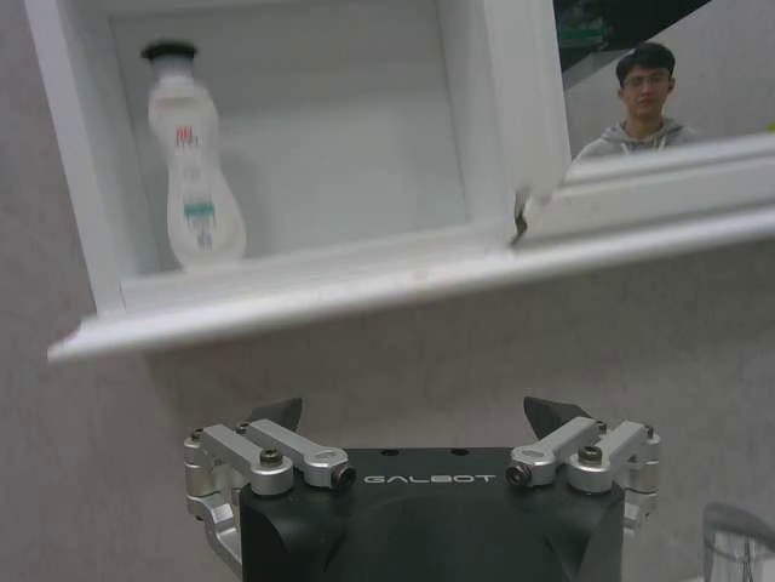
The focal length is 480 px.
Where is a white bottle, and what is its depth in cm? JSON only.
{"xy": [191, 159], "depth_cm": 33.9}
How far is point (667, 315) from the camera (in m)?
0.496
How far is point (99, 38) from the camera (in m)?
0.352
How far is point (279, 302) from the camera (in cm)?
31.9
